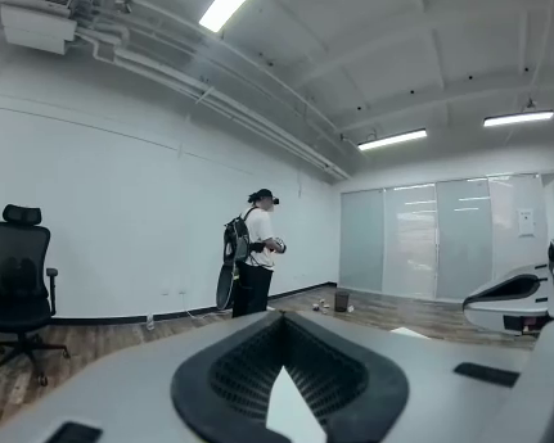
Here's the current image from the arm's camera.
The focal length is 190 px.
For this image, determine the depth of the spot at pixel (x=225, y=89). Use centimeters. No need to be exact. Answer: 245 centimeters.
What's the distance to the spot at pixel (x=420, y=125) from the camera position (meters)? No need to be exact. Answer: 3.26 meters.
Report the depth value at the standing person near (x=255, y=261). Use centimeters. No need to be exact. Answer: 168 centimeters.
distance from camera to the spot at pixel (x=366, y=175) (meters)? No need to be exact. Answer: 4.32 meters.
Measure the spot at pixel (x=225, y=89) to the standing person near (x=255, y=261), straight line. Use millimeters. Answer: 2465 millimeters.
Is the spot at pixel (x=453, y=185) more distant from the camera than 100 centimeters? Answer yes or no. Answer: Yes.
